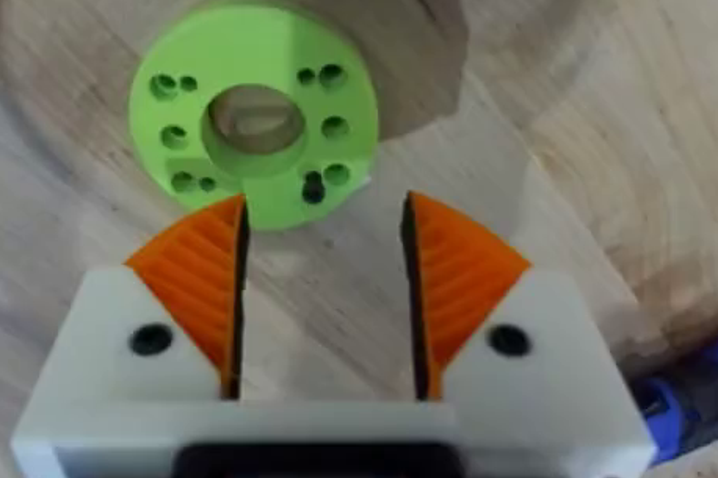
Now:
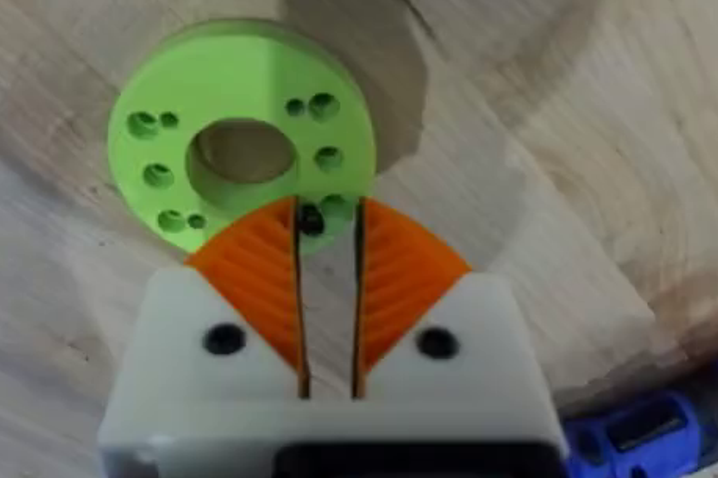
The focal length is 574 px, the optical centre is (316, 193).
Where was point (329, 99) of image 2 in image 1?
[338, 71]
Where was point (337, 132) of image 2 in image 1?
[344, 103]
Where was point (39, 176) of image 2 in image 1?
[61, 139]
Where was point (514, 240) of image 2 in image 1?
[506, 221]
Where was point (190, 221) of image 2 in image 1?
[202, 184]
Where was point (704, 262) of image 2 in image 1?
[686, 250]
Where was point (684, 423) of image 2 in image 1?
[664, 409]
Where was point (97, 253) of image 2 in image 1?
[111, 218]
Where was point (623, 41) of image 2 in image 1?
[609, 30]
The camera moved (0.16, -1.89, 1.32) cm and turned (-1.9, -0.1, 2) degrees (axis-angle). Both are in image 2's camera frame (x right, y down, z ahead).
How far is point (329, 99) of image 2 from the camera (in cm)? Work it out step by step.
Same point in image 1: (338, 71)
Lens distortion: small
With the camera's turn undone = (338, 71) rotated by (1.9, 0.1, -2) degrees = (335, 50)
Disparity in y = 50 - 99 = -49 px
Pixels from centre = 50 - 193 = -143 px
Depth = (focal length × move down - pixels from centre × move ahead) / disparity = (574 × (-1.89) - (-143) × 1.32) / (-49) = (-1084.86 - (-188.76)) / (-49) = -896.1 / (-49) = 18.3 cm
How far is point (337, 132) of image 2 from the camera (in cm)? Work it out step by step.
Same point in image 1: (344, 103)
Lens distortion: small
With the camera's turn undone = (344, 103) rotated by (1.9, 0.1, -2) degrees = (342, 82)
Disparity in y = 82 - 132 = -50 px
Pixels from centre = 82 - 193 = -111 px
Depth = (focal length × move down - pixels from centre × move ahead) / disparity = (574 × (-1.89) - (-111) × 1.32) / (-50) = (-1084.86 - (-146.52)) / (-50) = -938.34 / (-50) = 18.8 cm
